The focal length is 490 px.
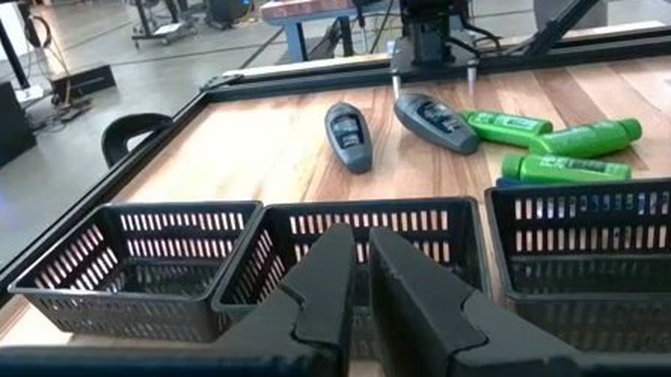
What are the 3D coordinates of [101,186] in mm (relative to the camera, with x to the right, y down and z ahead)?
(-271, -3, 553)

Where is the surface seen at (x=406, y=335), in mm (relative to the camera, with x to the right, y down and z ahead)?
(11, 23, 77)

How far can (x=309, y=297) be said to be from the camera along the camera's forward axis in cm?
7.3

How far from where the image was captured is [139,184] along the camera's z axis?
0.58 metres

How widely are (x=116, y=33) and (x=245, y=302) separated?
195.65 inches

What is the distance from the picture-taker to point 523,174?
0.43 m

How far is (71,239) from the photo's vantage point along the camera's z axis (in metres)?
0.39

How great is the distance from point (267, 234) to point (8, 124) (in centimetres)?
356.7

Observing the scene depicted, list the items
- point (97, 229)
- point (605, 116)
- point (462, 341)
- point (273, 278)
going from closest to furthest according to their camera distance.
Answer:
point (462, 341), point (273, 278), point (97, 229), point (605, 116)

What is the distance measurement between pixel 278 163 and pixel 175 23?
14.952 ft

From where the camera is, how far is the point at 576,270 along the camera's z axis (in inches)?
13.65

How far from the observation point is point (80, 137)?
11.103ft

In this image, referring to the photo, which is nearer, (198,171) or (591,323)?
(591,323)

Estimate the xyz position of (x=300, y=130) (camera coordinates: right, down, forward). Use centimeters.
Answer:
(-4.8, -7.9, 65.7)

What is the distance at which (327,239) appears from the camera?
3.92 inches

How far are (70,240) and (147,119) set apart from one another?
32.7cm

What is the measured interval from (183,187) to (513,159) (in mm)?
359

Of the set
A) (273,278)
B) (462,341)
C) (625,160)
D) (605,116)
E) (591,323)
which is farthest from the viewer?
(605,116)

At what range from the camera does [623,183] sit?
1.086 ft

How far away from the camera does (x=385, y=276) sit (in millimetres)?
87

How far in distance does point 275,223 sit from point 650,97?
0.48 meters
